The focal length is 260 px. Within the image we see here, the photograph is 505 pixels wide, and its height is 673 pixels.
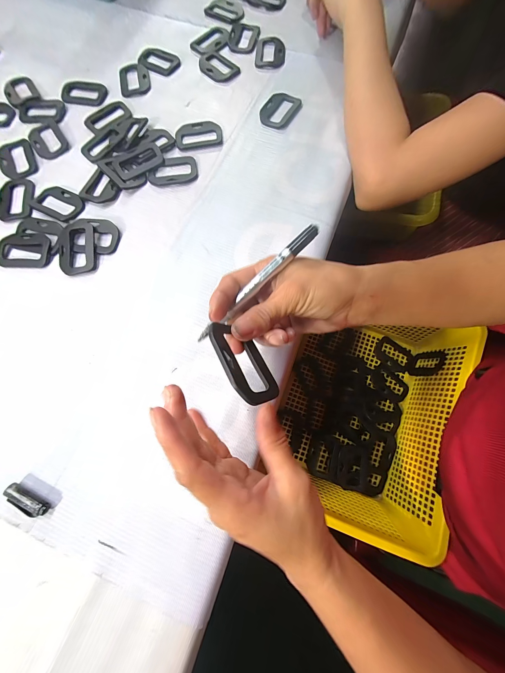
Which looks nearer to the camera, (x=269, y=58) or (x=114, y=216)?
(x=114, y=216)

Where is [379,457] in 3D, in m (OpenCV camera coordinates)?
(0.193, 0.184, 0.400)

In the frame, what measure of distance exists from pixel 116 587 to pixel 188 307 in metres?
0.248

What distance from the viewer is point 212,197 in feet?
1.054

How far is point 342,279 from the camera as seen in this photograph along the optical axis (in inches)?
7.57

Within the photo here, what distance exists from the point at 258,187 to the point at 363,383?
0.328 m

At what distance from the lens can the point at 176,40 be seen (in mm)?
400

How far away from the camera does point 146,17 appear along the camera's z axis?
1.379ft

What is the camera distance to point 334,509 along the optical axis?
0.313 metres

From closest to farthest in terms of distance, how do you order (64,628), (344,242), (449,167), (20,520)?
1. (64,628)
2. (20,520)
3. (449,167)
4. (344,242)

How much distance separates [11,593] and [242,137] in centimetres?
52.1

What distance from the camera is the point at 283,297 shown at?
19.0 cm

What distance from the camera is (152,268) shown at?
299 mm

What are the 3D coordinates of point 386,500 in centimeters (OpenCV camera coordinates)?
(19.0, 23.4, 37.4)

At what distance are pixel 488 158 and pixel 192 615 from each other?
515mm

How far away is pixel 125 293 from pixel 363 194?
0.308 meters

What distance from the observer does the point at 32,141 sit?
13.69 inches

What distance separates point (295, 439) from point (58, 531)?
0.290 meters

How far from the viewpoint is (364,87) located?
0.297 meters

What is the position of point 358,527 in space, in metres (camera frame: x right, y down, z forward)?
(0.119, 0.214, 0.293)

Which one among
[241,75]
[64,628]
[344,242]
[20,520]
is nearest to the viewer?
[64,628]

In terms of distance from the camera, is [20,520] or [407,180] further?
[407,180]

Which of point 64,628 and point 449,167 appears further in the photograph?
point 449,167
